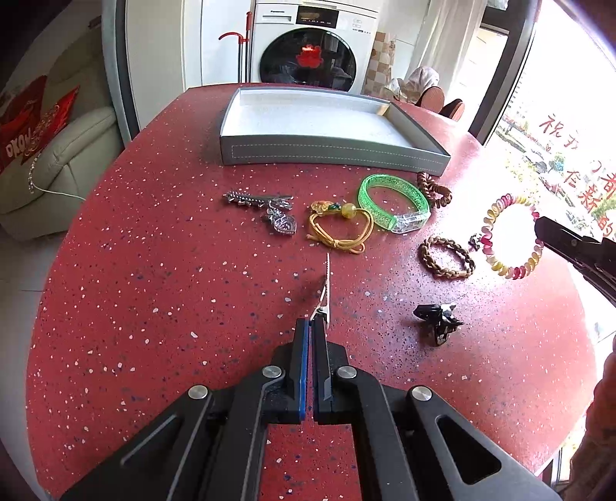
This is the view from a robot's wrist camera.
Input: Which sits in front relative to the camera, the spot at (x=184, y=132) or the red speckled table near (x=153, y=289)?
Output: the red speckled table near (x=153, y=289)
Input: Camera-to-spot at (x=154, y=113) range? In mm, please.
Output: around 735 mm
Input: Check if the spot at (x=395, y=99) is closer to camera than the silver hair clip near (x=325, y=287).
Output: no
